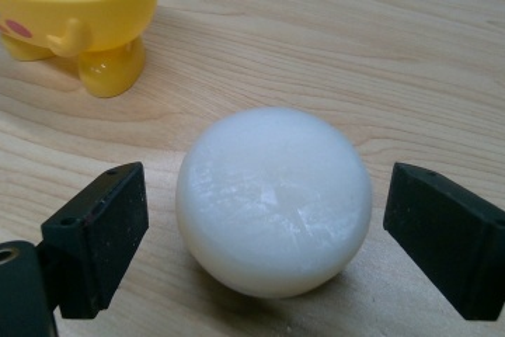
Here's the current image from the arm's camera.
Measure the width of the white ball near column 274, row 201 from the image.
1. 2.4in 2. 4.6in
1. 2.4in
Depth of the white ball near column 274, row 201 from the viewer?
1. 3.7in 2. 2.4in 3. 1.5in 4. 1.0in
1. 3.7in
